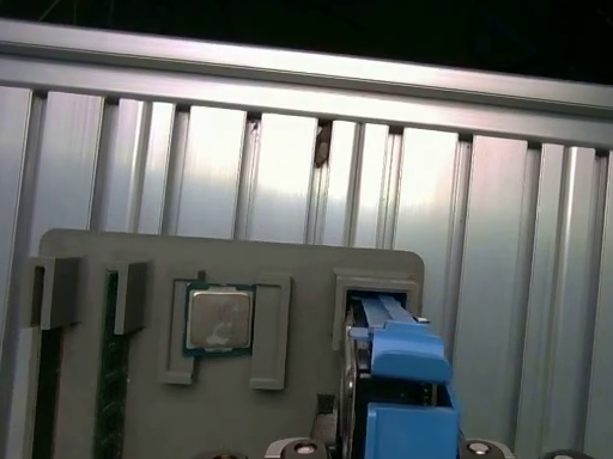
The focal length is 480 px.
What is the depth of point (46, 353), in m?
0.241
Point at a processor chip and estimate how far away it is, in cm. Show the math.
Pixel: (219, 310)
Edges: (217, 353), (220, 286)
Size in the image = √((220 − 217)² + (353 − 286)²) = 67 px
True size ≈ 3.5 cm
Depth = focal length × true size / size in the image = 480 × 3.5 / 67 = 25.1 cm
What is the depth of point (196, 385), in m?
0.252
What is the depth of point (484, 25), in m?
1.095
